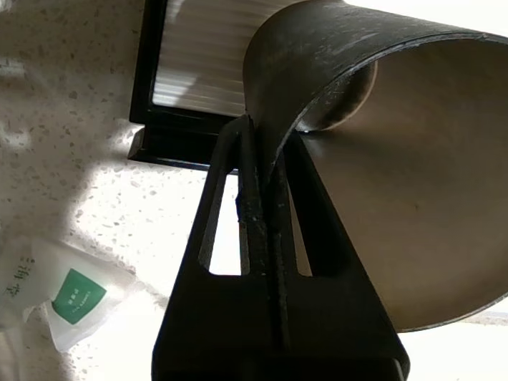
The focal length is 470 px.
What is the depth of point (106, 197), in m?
0.296
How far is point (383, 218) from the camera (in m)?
0.169
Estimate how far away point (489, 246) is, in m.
0.146
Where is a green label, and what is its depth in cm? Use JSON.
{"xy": [80, 294], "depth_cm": 28.4}
